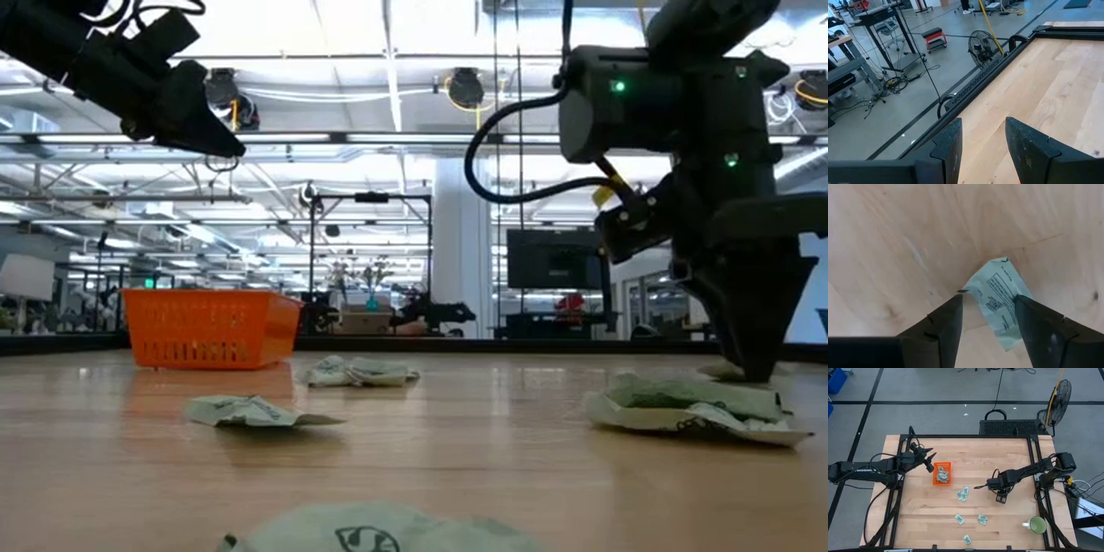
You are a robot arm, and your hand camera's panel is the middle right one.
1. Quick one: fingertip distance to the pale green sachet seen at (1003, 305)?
0.4 in.
